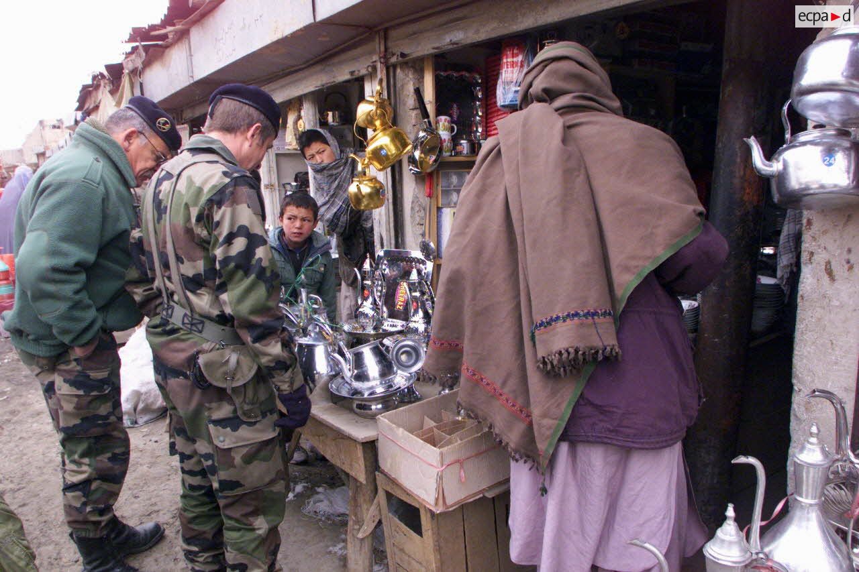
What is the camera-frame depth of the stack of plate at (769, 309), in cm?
330.7
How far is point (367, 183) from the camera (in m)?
3.859
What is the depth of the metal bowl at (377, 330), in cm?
277.0
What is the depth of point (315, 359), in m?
2.520
